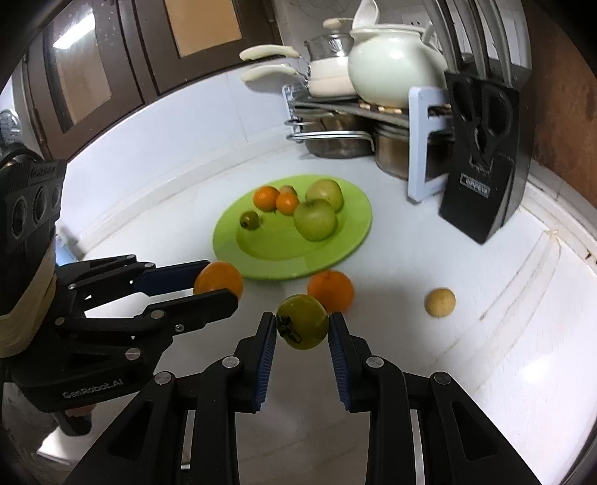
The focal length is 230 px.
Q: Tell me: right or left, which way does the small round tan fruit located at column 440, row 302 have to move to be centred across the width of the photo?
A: left
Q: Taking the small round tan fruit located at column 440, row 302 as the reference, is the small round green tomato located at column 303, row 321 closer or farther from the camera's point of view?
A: closer
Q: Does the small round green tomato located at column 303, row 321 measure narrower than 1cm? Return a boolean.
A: false
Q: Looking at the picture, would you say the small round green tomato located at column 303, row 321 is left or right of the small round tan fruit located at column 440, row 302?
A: left
